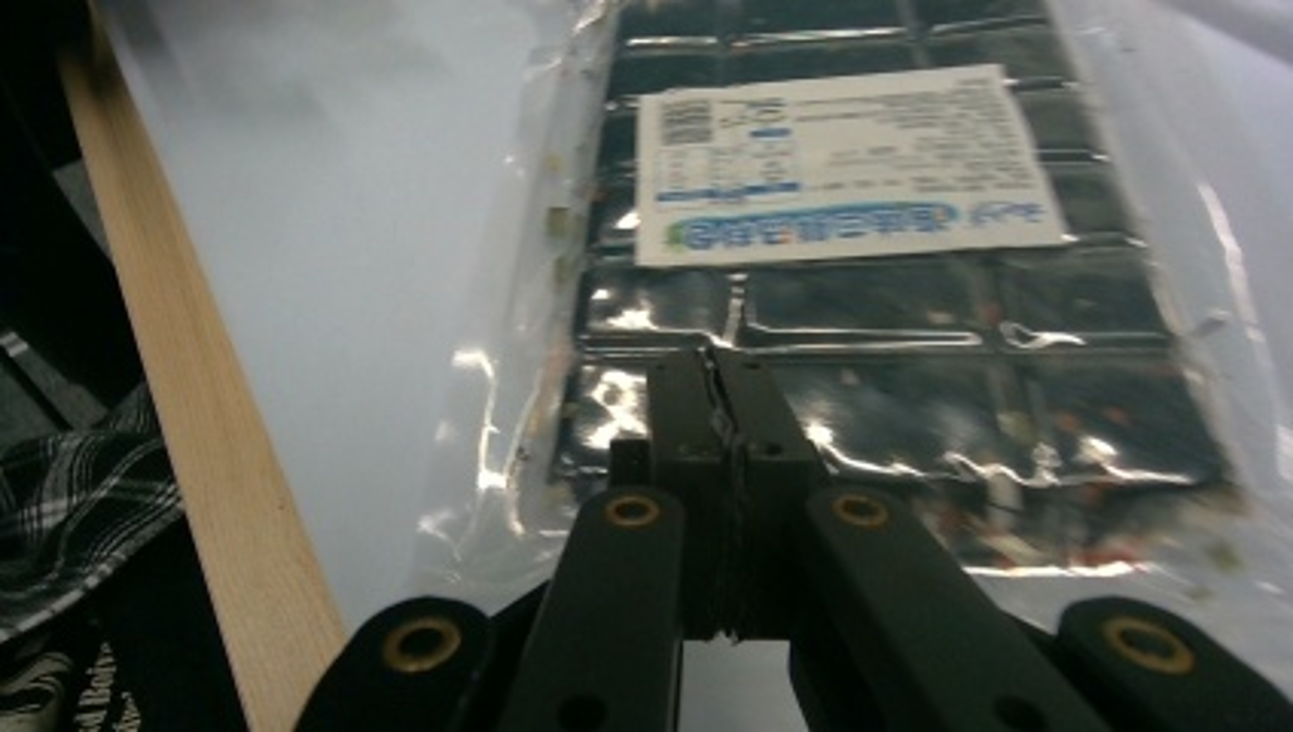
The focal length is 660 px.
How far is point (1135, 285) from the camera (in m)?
0.134
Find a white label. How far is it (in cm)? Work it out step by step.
Pixel: (837, 184)
Edge pixels: (636, 179), (1035, 154)
Span in pixels = sqrt((1035 - 636)^2 + (179 - 154)^2) = 400 px
Real span ≈ 9.4 cm
Distance from the camera = focal length * real span / span in pixels = 660 * 9.4 / 400 = 15.5 cm
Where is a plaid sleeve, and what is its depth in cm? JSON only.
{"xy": [62, 504], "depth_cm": 25.6}
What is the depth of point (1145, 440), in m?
0.119
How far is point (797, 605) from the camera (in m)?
0.076
